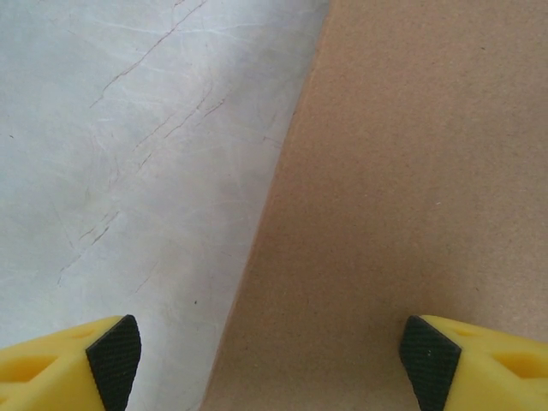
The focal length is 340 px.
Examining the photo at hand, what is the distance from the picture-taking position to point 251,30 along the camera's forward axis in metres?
0.142

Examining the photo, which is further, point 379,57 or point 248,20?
point 248,20

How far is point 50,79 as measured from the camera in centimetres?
13.8

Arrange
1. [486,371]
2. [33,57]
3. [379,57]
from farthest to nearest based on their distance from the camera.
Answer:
[33,57], [379,57], [486,371]

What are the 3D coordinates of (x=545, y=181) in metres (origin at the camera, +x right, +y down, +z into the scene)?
(0.087, -0.008, 0.105)

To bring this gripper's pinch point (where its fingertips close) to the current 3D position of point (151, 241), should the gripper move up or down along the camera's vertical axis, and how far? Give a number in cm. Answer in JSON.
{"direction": "up", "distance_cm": 2.1}

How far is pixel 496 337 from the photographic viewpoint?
0.242ft

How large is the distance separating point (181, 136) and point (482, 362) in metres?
0.125

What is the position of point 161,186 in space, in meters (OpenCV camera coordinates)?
(-0.046, -0.009, 0.142)

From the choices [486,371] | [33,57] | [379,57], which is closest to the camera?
[486,371]

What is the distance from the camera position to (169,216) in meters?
0.143

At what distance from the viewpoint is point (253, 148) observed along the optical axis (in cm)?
14.4

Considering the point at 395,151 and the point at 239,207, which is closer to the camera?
the point at 395,151

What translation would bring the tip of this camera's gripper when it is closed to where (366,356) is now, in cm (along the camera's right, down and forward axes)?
(3.0, 1.3, 1.5)

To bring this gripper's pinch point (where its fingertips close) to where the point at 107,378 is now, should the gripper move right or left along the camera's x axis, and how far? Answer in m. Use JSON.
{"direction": "left", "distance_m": 0.038}

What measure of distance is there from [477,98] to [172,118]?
11.3cm

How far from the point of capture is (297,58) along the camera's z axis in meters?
0.144

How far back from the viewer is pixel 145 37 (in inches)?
5.51

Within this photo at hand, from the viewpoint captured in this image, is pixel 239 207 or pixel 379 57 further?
pixel 239 207

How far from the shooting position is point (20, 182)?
13.9 centimetres

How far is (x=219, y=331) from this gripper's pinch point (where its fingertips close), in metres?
0.060

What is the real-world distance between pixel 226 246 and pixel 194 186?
1.14 inches

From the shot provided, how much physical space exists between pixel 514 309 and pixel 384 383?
4.7 cm

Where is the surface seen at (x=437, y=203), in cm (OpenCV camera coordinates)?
(5.3, -0.1, 10.6)

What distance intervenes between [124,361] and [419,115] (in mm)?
110

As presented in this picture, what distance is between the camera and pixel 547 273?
0.105 m

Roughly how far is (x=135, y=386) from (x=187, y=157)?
10.1cm
